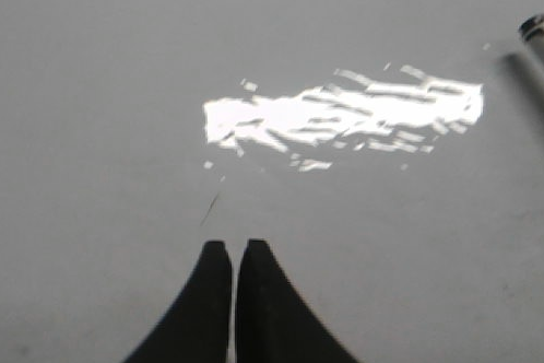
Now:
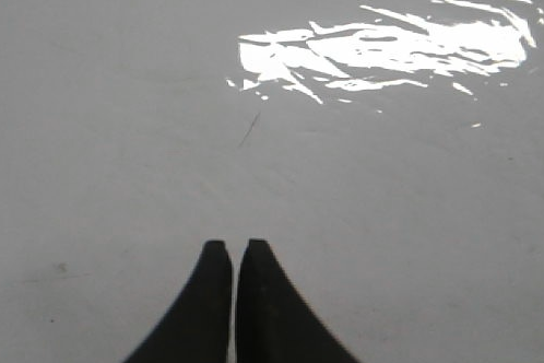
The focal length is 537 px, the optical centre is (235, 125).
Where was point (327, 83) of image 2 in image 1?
[283, 163]
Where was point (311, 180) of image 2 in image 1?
hidden
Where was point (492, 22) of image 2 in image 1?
[431, 104]
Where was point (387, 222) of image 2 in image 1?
[343, 297]
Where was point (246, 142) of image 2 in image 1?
[207, 221]
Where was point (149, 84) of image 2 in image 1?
[113, 166]
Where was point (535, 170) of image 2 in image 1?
[477, 242]
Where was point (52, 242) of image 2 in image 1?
[14, 328]
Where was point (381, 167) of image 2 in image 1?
[336, 243]
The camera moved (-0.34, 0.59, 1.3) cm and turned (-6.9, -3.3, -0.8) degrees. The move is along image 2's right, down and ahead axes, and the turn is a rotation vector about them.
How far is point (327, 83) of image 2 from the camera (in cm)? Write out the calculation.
Same point in image 1: (283, 163)
Lens distortion: small
With the camera's turn undone = (283, 163) rotated by (6.9, 3.3, 0.8) degrees = (314, 99)
Disparity in y = 99 - 83 = 16 px
Pixels from centre = 99 - 125 = -26 px
Depth = (focal length * move down - pixels from centre * move ahead) / disparity = (537 * 0.59 - (-26) * 1.3) / 16 = (316.83 - (-33.8)) / 16 = 350.63 / 16 = 21.9 cm
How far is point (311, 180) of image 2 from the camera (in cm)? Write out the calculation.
Same point in image 1: hidden, so can't triangulate
Depth ≈ 21.3 cm
